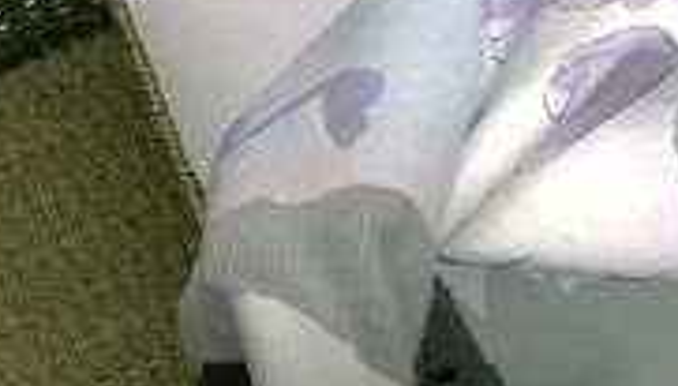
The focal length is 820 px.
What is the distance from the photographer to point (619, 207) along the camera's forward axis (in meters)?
0.134

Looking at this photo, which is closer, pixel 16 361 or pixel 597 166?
pixel 597 166

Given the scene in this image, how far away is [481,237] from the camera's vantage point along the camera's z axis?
4.86 inches

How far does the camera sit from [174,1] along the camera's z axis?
0.447m

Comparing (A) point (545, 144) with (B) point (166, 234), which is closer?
(A) point (545, 144)

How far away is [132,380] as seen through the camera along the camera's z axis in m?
0.394

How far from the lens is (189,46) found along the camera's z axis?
0.442 metres

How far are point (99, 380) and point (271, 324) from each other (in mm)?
346

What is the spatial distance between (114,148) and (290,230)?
0.359m

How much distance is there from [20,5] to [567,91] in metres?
0.332

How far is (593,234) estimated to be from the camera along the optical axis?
0.133m

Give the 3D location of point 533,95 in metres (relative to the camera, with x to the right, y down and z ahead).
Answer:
(0.028, -0.014, 0.125)

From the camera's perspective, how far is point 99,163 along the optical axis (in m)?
0.416

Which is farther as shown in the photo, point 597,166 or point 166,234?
point 166,234

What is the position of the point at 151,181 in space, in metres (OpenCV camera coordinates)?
(-0.097, -0.006, 0.417)

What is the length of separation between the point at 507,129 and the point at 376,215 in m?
0.047

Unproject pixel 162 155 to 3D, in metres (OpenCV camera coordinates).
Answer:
(-0.092, -0.019, 0.420)

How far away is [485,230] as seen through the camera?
121 mm

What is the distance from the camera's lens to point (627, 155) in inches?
5.31

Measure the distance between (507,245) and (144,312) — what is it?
309 mm
